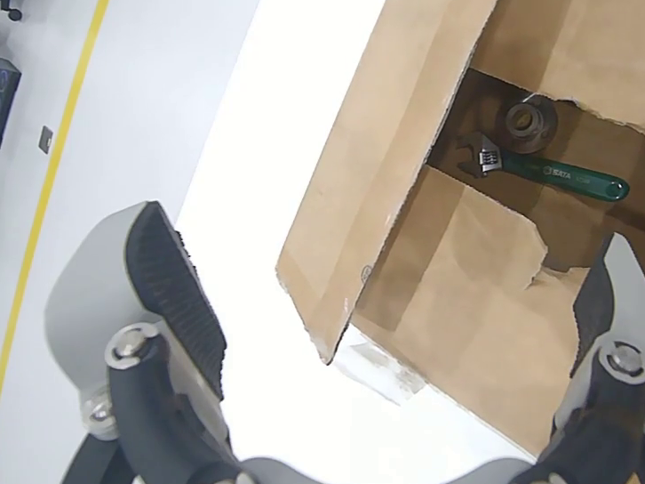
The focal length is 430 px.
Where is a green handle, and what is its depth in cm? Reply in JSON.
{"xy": [570, 178], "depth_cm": 36.2}
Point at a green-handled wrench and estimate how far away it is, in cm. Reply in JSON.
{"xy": [488, 158], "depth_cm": 39.1}
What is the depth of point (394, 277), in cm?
27.7
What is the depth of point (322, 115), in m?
0.506
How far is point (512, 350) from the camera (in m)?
0.239
